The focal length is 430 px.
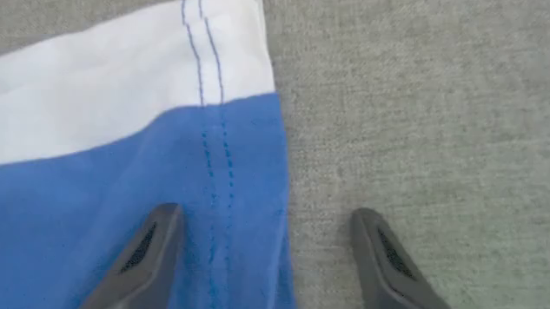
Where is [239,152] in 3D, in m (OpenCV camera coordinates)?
(-0.008, 0.000, 0.103)

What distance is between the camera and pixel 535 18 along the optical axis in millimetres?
107

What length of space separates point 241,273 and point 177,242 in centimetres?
1.6

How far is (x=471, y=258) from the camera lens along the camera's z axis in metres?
0.092

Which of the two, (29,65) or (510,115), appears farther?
(29,65)

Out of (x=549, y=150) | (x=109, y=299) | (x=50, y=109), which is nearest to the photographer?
(x=109, y=299)

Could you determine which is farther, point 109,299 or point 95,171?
point 95,171

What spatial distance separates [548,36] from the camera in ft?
0.345

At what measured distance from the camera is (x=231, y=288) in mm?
94

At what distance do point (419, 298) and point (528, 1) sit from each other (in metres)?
0.080

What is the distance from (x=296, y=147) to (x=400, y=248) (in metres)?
0.035

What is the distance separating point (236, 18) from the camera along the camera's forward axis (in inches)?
4.59

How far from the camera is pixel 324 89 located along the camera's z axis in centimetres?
11.1

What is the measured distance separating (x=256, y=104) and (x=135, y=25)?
0.048 metres

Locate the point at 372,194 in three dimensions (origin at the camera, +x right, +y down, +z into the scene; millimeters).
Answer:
(22, 9, 100)

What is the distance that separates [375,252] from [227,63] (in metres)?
0.059

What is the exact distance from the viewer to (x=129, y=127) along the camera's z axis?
0.373 feet

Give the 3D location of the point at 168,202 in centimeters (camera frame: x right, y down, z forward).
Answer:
(-2.6, 1.2, 10.4)

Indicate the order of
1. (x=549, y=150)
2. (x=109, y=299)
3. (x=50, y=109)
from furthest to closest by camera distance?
1. (x=50, y=109)
2. (x=549, y=150)
3. (x=109, y=299)

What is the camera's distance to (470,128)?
0.331 ft

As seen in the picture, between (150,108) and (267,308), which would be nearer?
(267,308)

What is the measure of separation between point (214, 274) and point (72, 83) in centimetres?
7.0

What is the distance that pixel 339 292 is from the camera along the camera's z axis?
9.5 centimetres
